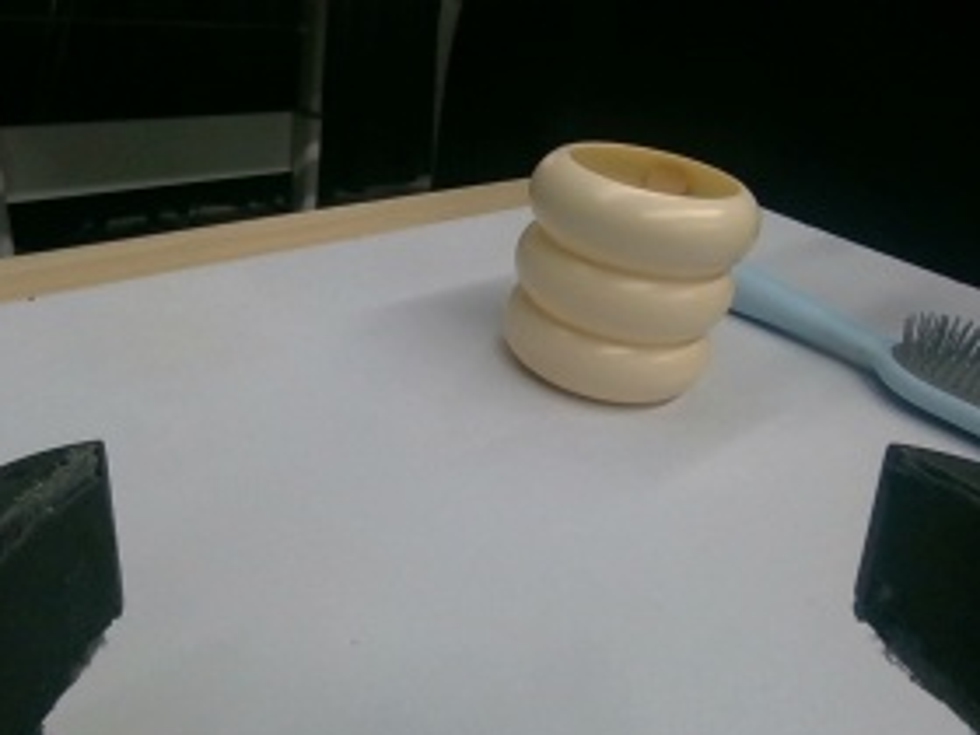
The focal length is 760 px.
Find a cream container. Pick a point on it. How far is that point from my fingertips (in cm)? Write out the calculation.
Where the fingertips would meet: pixel (484, 470), depth ≈ 11.4 cm
Cream container: pixel (631, 267), depth ≈ 31.6 cm
Forward = object depth - fingertip depth = 31.6 - 11.4 = 20.2 cm
Right of the fingertips ≈ 7.8 cm
Down from the fingertips ≈ -7.1 cm
Total distance = sqrt(forward^2 + right^2 + down^2) = sqrt(20.2^2 + 7.8^2 + (-7.1)^2) = 22.8 cm
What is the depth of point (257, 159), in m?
1.82
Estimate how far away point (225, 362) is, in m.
0.34
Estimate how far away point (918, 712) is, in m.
0.23
